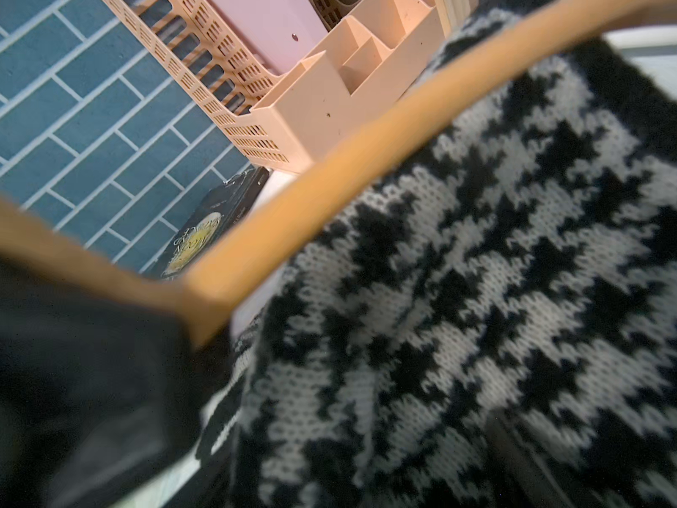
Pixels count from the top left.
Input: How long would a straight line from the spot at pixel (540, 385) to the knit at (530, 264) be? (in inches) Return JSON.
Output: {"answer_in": 1.3}
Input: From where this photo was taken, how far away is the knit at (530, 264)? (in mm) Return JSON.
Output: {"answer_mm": 84}
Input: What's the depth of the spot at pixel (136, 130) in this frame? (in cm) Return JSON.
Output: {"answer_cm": 51.1}
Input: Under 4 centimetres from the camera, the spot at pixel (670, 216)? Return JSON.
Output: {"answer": false}
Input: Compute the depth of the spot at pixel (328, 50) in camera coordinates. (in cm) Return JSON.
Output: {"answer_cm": 36.1}
